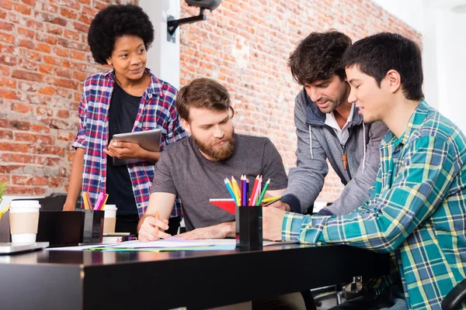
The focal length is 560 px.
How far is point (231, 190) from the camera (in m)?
1.365
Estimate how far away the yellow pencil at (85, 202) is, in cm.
175.8
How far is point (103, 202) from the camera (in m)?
1.765
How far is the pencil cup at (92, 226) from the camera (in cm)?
171.5
